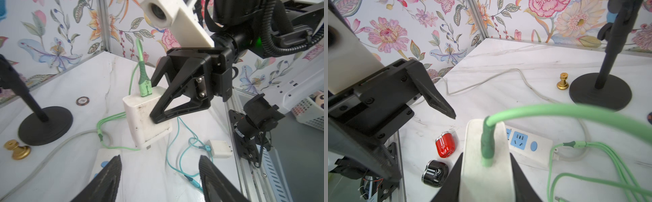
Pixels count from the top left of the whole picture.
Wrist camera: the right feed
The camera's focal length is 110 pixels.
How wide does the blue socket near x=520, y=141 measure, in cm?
3.3 cm
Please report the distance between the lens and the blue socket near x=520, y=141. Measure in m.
0.268 m
